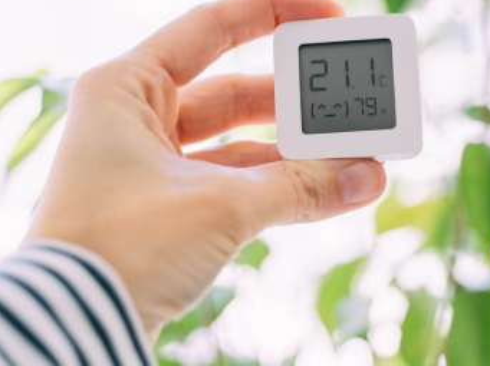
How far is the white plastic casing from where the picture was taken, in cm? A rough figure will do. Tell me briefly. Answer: The camera is 16 centimetres from the white plastic casing.
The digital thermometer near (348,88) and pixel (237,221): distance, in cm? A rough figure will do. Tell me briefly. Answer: About 6 centimetres.
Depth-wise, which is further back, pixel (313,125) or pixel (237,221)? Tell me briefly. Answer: pixel (313,125)
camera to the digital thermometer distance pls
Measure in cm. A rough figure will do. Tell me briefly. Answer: 16 centimetres or so.
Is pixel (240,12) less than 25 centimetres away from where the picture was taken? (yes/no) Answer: Yes.
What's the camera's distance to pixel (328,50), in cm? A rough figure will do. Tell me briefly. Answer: It's about 16 centimetres away.
